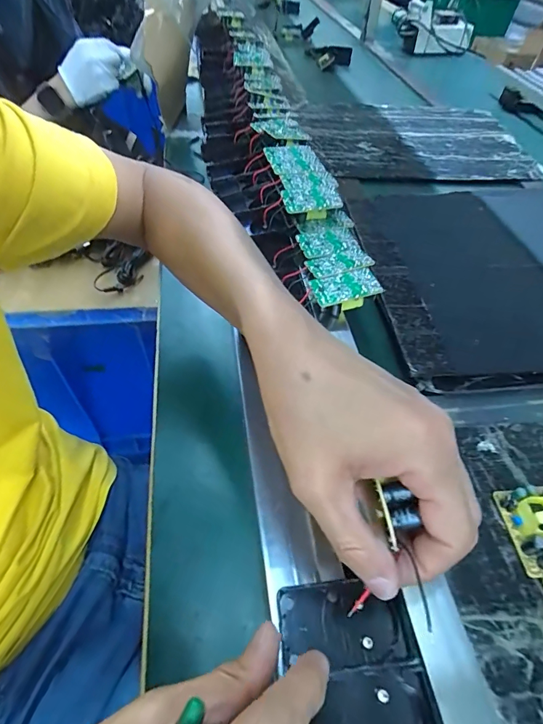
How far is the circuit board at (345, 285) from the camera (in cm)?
38.1
